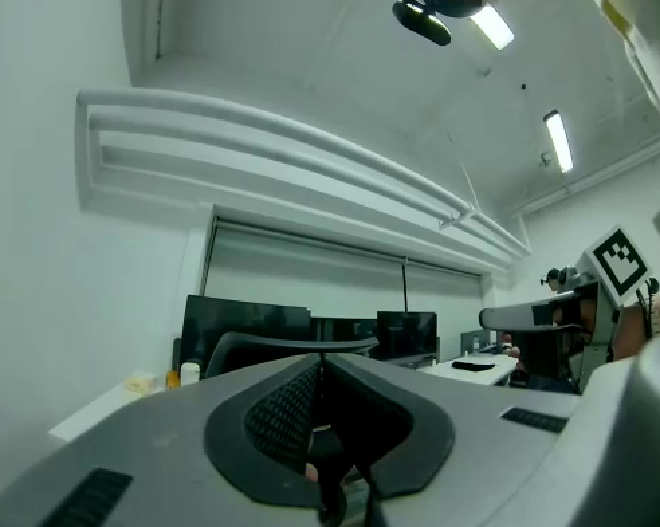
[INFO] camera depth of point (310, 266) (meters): 1.54
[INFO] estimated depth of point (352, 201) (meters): 1.45
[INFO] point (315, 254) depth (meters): 1.59
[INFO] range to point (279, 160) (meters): 1.04
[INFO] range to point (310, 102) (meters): 1.56
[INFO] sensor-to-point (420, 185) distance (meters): 1.25
